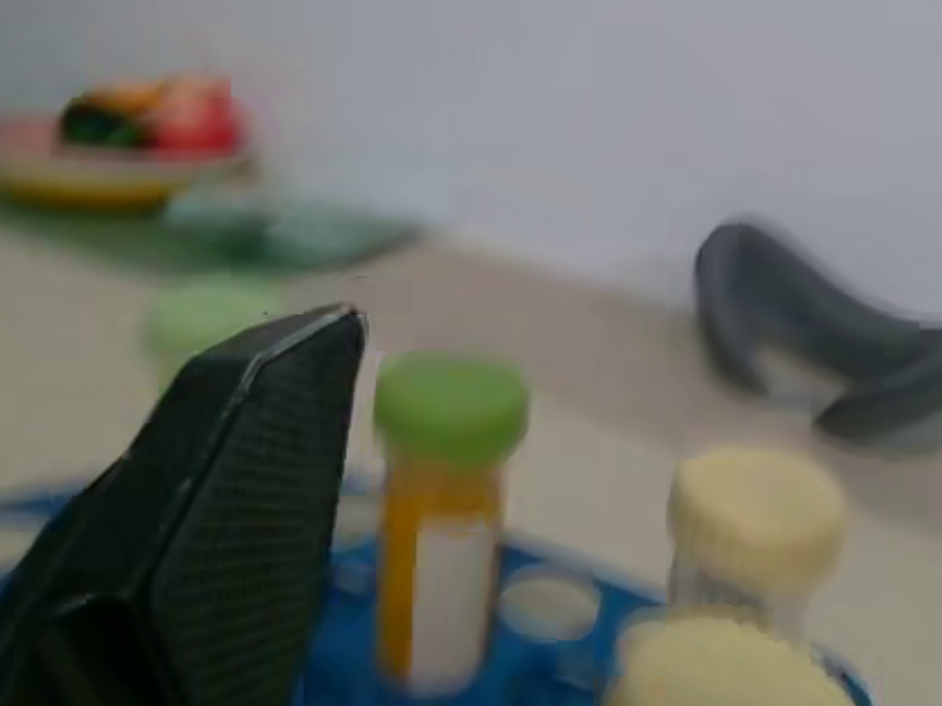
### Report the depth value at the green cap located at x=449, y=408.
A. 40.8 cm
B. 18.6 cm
B

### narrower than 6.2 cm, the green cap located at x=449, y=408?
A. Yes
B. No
A

